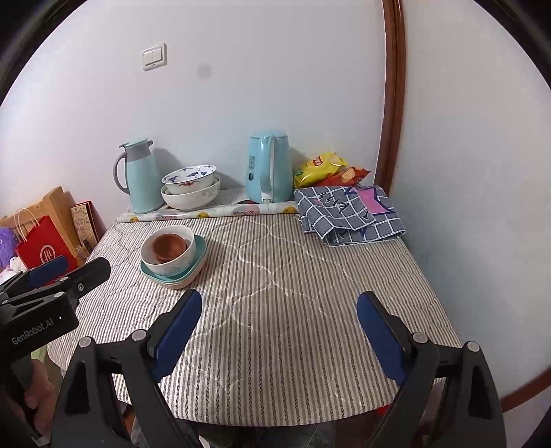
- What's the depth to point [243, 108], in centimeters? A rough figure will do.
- 59 cm
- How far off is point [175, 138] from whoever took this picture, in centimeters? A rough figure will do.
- 61 cm
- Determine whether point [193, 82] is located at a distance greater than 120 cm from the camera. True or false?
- false
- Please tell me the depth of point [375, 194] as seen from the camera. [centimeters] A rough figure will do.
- 56 cm
